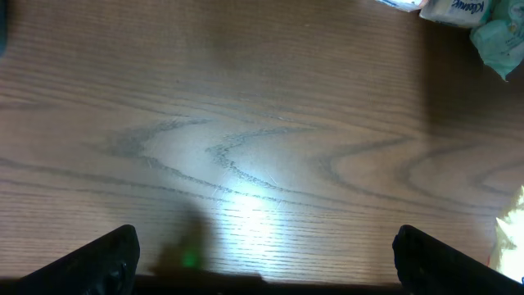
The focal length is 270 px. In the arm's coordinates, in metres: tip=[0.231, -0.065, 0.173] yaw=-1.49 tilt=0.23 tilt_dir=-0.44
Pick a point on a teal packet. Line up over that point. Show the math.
Teal packet: at (497, 38)
Going straight down, the gripper lands at: (241, 136)
Error right in the picture ≈ 0.237 m
Error up in the picture ≈ 0.096 m
Picture right, in the arm's axes = (cos(yaw), sin(yaw)) = (cos(-1.49), sin(-1.49)) = (0.081, -0.997)
Picture up, in the arm's axes = (-sin(yaw), cos(yaw)) = (0.997, 0.081)
Move = error right × picture right + error up × picture up = 0.237 × (0.081, -0.997) + 0.096 × (0.997, 0.081) = (0.115, -0.229) m
Target = tip + move = (0.231, -0.065) + (0.115, -0.229) = (0.346, -0.294) m
Length of the move = √(0.115² + (-0.229)²) = 0.256 m
Lined up to begin with (within 0.02 m)? 0.256 ≥ 0.02, so no
